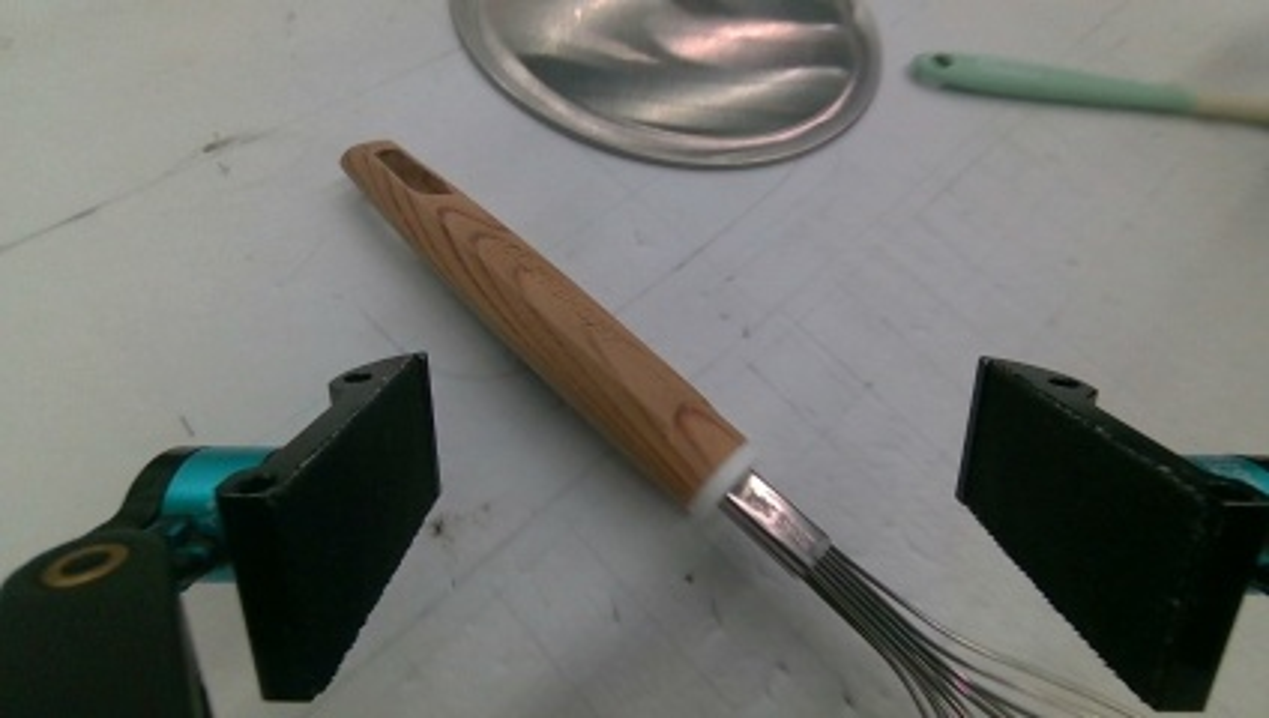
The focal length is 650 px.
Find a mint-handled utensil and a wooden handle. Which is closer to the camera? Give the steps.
Mint-handled utensil: pixel (971, 73), depth: about 22.6 cm
Wooden handle: pixel (570, 339), depth: about 13.7 cm
Compare the depths: 13.7 < 22.6
Closer to the camera: wooden handle
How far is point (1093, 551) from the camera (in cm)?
7.5
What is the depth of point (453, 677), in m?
0.121
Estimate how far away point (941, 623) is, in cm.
14.0
